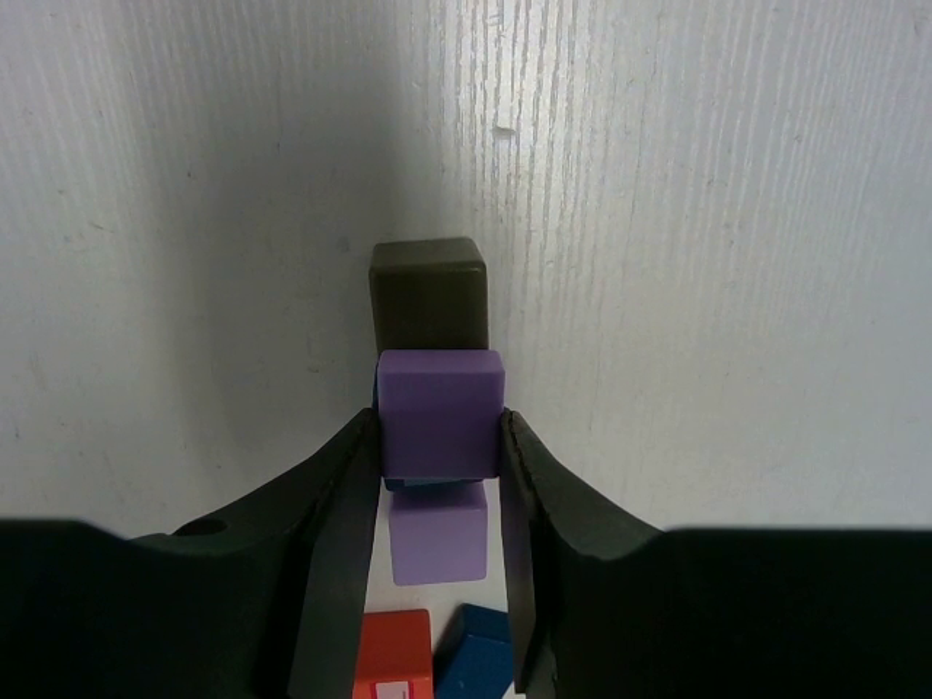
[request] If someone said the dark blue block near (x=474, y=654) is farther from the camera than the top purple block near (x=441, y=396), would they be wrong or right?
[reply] right
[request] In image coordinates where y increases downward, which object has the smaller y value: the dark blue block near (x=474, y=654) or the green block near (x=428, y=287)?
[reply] the green block
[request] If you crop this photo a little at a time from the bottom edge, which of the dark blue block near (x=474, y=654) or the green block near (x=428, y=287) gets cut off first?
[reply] the dark blue block
